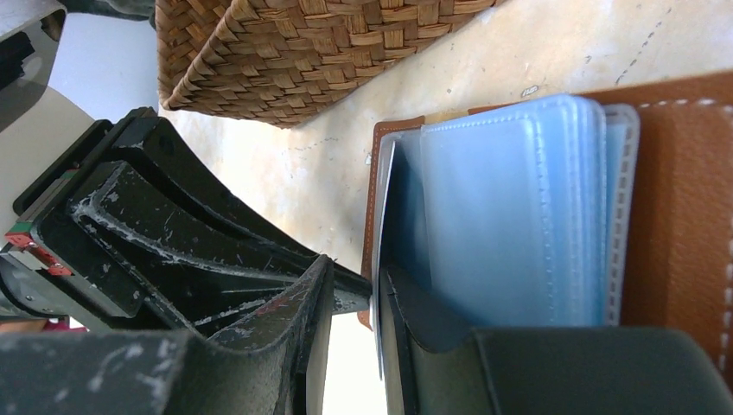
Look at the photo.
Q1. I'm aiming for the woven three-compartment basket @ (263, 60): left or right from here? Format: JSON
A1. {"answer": "left"}

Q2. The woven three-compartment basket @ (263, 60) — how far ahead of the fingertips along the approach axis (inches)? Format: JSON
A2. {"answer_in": 3}

